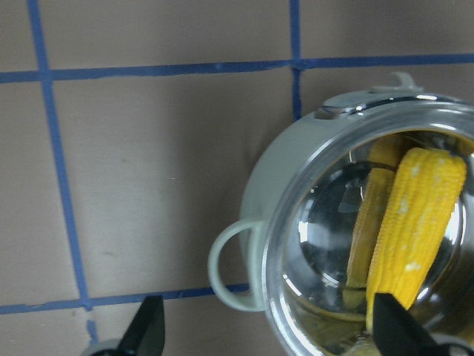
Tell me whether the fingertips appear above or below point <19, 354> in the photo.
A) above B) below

A)

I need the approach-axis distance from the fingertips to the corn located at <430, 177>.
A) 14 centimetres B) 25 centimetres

A)

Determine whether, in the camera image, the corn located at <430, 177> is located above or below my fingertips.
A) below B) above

B)

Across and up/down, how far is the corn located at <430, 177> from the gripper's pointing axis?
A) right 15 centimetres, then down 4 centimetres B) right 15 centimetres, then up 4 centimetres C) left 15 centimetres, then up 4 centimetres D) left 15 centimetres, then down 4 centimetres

B)

